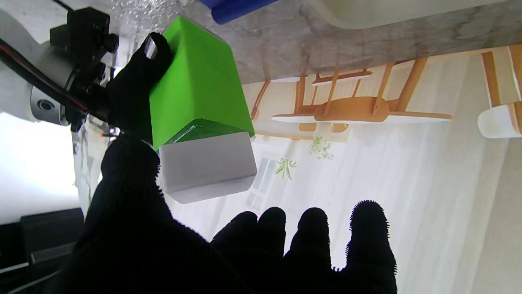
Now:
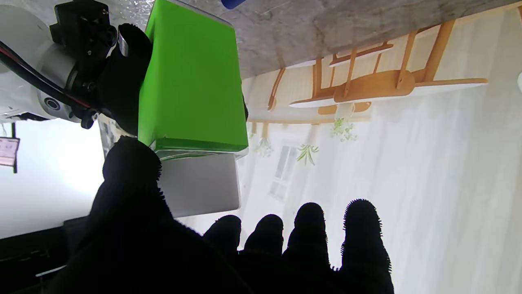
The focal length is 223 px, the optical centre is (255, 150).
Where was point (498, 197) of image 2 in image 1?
[454, 226]
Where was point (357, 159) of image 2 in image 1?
[332, 178]
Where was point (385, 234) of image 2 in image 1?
hidden
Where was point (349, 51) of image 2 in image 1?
[331, 73]
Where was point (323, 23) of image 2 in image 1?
[309, 46]
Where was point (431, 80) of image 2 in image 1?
[403, 111]
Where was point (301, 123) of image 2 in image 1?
[281, 136]
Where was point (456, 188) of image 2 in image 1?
[419, 214]
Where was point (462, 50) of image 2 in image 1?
[432, 86]
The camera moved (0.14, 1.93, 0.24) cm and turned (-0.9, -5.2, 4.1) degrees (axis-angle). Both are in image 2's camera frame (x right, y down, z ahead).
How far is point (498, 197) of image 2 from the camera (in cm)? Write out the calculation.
Same point in image 1: (454, 226)
Lens distortion: too large to triangulate
Depth by eye: about 27.0 cm
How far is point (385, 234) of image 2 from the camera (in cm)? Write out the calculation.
Same point in image 1: hidden, so can't triangulate
Depth by eye: about 36.6 cm
